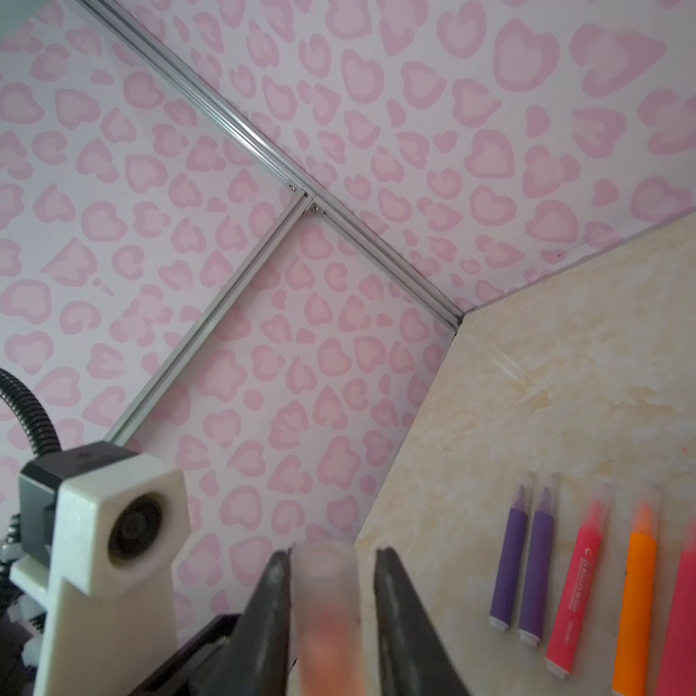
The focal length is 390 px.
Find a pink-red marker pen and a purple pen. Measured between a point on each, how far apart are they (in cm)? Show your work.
Pink-red marker pen: at (586, 552), depth ≈ 29.6 cm
Purple pen: at (504, 593), depth ≈ 33.2 cm
Difference across the image ≈ 6.8 cm
Depth difference = 33.2 - 29.6 = 3.6 cm
Total distance = √(difference across the image² + depth difference²) = √(6.8² + 3.6²) = 7.7 cm
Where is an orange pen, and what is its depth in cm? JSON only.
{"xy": [632, 646], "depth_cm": 23.9}
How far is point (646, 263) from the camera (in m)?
0.437
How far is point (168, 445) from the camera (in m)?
0.644
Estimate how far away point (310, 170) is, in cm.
76.7
